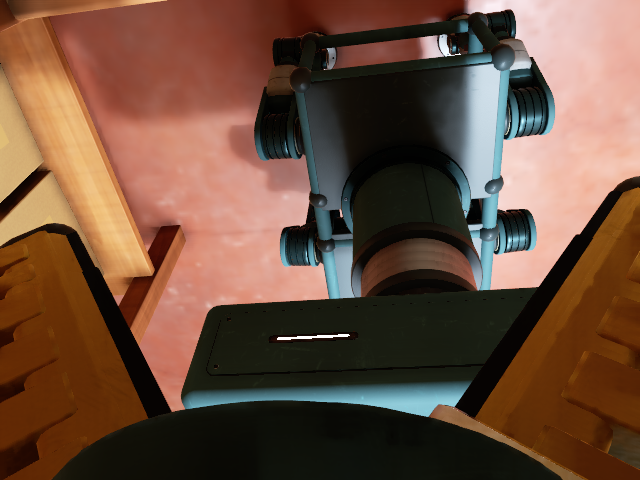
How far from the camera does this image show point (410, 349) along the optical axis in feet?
1.18

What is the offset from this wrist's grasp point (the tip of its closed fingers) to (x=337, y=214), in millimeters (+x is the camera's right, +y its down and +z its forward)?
(32, -55, 900)

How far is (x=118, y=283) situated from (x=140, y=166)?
31.3 cm

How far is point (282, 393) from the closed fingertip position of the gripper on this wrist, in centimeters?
25.5

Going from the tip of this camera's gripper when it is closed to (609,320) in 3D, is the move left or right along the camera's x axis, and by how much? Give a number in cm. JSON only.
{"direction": "right", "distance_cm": 3.7}

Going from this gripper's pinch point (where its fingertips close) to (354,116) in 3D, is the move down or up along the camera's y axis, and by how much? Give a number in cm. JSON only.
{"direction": "up", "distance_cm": 17.6}

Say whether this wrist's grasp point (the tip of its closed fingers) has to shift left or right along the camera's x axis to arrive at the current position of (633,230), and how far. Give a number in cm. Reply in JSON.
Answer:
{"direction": "right", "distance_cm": 5.0}

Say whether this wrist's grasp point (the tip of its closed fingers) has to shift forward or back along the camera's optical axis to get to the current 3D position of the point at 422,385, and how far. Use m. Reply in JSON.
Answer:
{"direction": "forward", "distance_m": 0.220}

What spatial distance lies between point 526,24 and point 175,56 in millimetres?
780

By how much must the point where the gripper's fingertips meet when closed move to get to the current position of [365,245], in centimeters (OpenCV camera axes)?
(5.2, 0.3, 50.1)

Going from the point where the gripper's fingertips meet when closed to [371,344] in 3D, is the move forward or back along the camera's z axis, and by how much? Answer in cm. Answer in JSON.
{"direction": "forward", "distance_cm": 25.1}

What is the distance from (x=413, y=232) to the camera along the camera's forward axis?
1.946ft

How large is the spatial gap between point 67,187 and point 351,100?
753 millimetres

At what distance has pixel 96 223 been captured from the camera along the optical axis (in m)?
1.19

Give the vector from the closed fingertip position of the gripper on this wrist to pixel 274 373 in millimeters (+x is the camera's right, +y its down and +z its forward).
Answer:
(-36, 91, 242)

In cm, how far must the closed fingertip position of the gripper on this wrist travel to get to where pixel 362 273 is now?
51.6

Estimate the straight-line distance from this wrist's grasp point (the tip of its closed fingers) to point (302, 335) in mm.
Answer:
275

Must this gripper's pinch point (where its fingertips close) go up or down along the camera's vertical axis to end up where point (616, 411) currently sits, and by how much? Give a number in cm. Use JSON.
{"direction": "down", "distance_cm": 1.6}

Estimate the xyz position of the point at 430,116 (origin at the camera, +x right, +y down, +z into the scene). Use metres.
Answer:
(0.153, -0.171, 0.703)

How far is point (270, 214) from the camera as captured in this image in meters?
1.42
